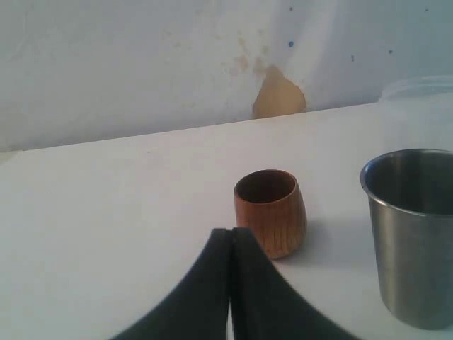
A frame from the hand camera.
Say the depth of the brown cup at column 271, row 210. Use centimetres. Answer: ~32.2cm
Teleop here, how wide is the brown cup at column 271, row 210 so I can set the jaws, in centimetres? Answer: ~7.0cm
